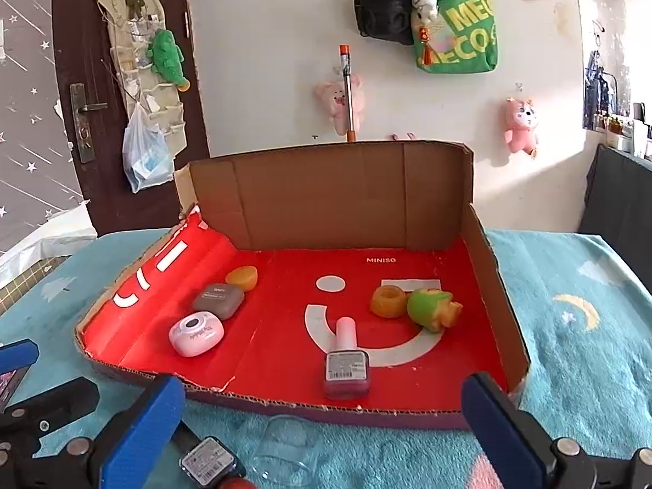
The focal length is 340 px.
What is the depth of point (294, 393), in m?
0.252
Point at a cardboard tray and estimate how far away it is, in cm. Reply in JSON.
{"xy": [367, 213], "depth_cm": 40.4}
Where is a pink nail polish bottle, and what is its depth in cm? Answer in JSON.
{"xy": [346, 377], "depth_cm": 23.6}
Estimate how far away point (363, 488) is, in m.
0.183
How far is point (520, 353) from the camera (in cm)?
17.4
